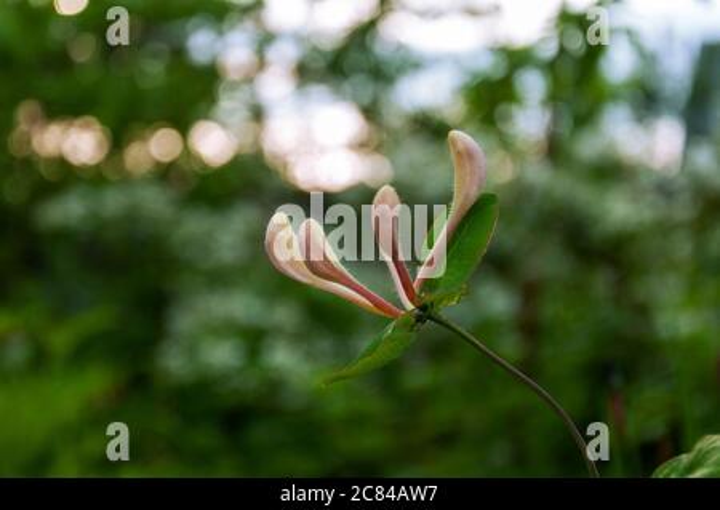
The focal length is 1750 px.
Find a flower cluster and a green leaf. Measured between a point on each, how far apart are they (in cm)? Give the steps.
Flower cluster: pixel (386, 216), depth ≈ 39.2 cm
Green leaf: pixel (466, 250), depth ≈ 39.3 cm
Gap across the image ≈ 2.0 cm
Depth gap = 39.3 - 39.2 = 0.1 cm
Straight-line distance = √(gap across the image² + depth gap²) = √(2.0² + 0.1²) = 2.0 cm
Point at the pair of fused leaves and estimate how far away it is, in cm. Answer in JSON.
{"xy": [432, 290], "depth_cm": 40.0}
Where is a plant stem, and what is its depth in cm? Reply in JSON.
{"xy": [524, 381], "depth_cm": 37.2}
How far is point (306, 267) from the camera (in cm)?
39.0
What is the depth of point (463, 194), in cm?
38.2
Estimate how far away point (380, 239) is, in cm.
39.5
